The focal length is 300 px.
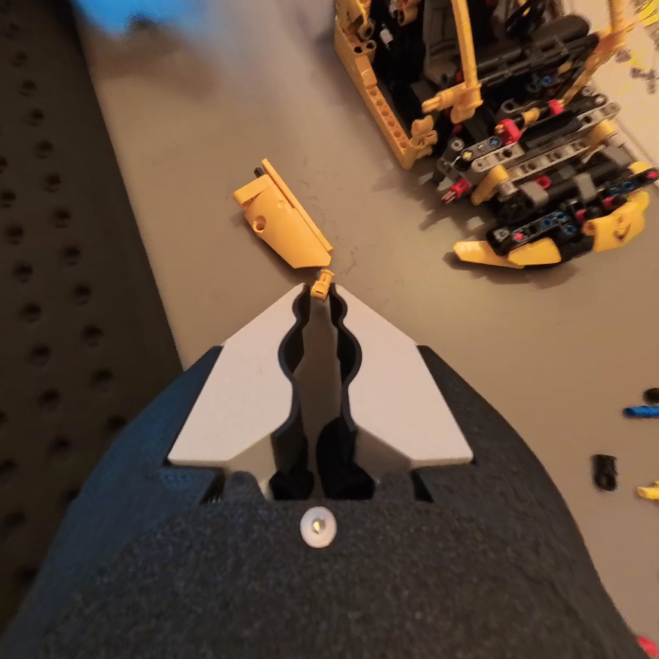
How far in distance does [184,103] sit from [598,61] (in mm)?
231

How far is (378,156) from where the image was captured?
0.593 feet

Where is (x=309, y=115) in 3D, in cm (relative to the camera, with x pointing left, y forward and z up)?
(1.3, 18.5, 13.5)

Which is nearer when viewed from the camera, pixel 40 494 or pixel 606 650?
pixel 606 650

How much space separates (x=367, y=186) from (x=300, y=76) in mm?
91

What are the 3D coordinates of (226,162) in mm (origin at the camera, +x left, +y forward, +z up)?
(62, 178, 101)

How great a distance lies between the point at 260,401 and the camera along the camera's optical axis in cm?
7.7

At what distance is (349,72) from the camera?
0.617 ft

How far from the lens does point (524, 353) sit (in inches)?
6.36

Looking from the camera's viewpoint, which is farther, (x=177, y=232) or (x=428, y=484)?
(x=177, y=232)

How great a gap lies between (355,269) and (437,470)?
12.2cm

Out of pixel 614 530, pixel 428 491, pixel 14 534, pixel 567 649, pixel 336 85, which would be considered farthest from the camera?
pixel 336 85

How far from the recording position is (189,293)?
0.163 m

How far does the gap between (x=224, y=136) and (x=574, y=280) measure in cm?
22.1

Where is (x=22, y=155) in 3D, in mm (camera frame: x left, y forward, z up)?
(163, 153, 92)

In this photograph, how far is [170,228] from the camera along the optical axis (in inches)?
6.67

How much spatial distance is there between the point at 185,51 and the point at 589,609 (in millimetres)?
300

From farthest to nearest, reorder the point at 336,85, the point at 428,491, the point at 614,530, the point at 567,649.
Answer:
the point at 336,85, the point at 614,530, the point at 428,491, the point at 567,649

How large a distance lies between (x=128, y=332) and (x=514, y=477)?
0.158 metres

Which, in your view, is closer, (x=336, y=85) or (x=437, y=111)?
(x=437, y=111)

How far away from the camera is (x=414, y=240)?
17.2 centimetres

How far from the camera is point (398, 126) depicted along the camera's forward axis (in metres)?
0.175

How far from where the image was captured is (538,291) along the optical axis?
16.8 centimetres
